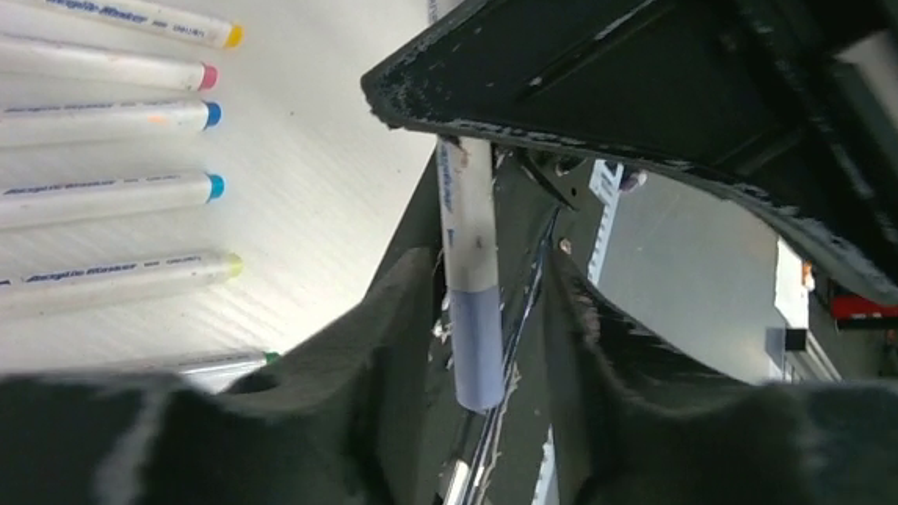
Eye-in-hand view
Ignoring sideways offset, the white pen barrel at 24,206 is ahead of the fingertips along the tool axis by 4.0 cm.
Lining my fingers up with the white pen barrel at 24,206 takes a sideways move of 15.2 cm to the left.
